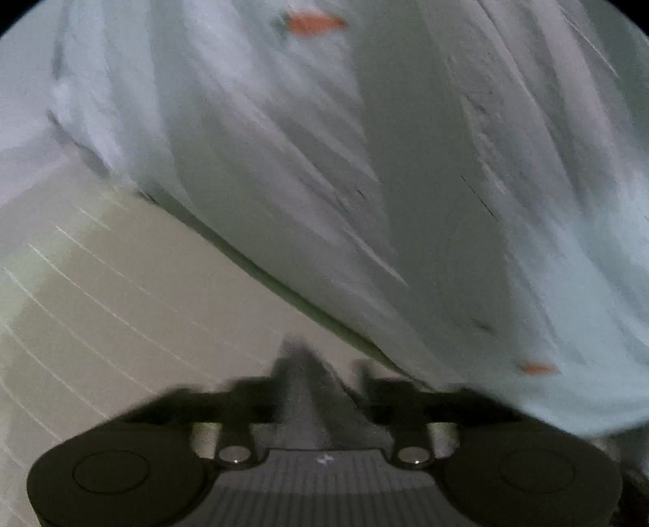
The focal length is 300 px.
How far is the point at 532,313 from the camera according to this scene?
29.1 centimetres

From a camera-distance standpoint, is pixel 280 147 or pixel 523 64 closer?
pixel 523 64

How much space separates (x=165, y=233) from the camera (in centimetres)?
36.2

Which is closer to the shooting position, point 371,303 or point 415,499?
point 415,499

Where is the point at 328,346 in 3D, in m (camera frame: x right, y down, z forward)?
(-0.002, 0.075, 0.387)

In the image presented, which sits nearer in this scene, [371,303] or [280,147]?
[280,147]

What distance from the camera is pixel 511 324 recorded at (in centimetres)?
31.2

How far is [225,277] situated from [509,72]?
15.01 inches

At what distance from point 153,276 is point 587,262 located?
479 mm

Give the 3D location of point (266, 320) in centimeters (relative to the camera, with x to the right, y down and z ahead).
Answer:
(-7.8, 4.0, 36.3)

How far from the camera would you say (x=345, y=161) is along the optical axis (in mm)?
281

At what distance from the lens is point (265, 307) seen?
14.74 inches

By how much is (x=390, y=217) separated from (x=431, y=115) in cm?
11.7

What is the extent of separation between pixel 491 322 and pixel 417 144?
0.219m

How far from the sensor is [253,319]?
1.163ft

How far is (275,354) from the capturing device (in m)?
0.340

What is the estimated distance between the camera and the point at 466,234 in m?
0.275

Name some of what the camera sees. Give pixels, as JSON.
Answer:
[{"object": "grey garment", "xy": [302, 388]}]
